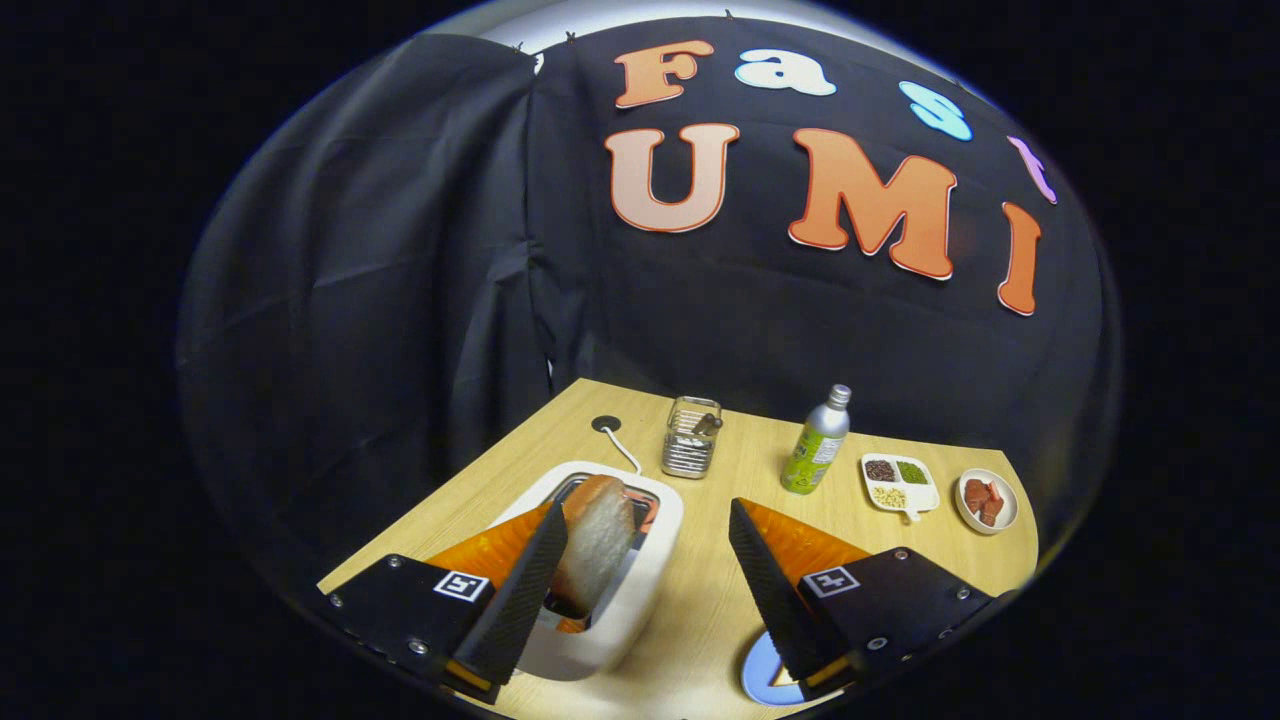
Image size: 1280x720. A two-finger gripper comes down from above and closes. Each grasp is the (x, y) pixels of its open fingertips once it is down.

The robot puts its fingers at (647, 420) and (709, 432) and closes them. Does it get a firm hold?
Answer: No

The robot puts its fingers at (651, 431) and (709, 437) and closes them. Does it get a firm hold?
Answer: Yes

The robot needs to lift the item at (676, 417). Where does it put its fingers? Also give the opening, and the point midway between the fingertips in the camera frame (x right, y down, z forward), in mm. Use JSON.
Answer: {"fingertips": [[661, 426], [720, 439]], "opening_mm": 88, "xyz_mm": [60, 96, 453]}

